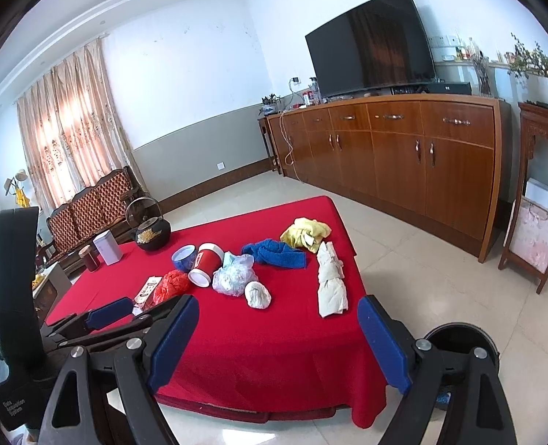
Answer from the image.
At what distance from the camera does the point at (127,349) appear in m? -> Around 0.07 metres.
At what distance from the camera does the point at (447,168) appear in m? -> Around 0.81 metres.
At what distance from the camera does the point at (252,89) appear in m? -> Around 2.74 metres.
